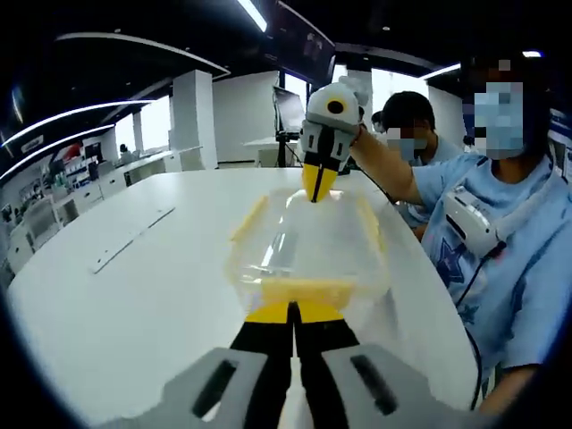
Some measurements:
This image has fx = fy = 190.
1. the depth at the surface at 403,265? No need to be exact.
0.2 m
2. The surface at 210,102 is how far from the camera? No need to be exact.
3.7 m
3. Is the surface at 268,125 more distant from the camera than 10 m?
nope
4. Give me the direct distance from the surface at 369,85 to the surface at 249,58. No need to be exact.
2.9 m
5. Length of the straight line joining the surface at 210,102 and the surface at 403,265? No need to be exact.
5.0 m
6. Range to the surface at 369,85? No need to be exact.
3.5 m
